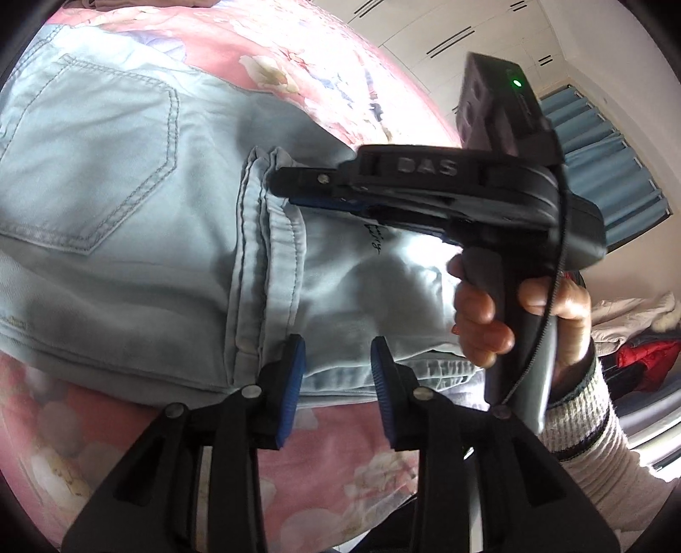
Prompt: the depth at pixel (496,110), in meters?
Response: It's roughly 0.082 m from the lens.

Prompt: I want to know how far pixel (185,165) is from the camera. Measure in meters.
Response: It's about 0.095 m away.

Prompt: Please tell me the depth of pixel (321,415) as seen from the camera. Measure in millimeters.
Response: Somewhere near 109 mm.

